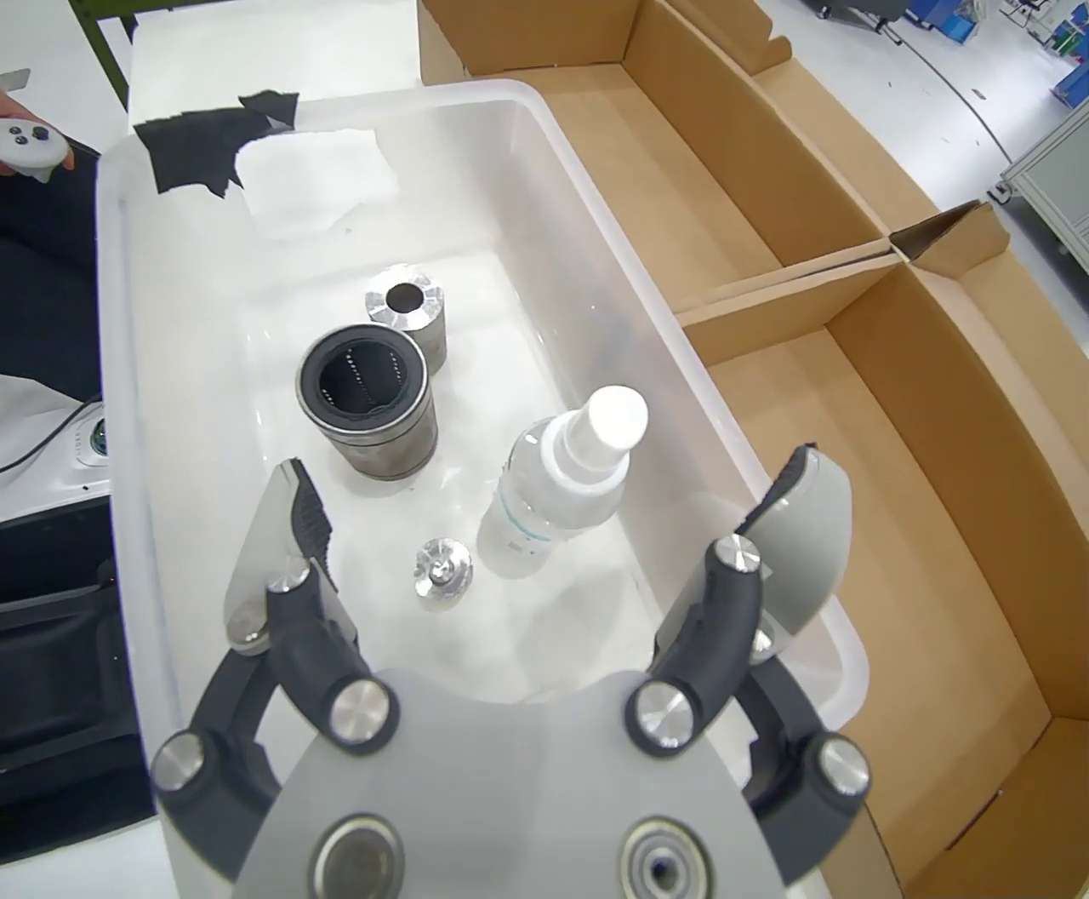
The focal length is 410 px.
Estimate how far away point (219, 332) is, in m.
0.228
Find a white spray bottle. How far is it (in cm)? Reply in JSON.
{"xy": [566, 483], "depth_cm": 10.9}
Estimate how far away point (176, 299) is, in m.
0.188
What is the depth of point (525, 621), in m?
0.202
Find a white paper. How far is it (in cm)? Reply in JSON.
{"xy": [315, 180], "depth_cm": 19.6}
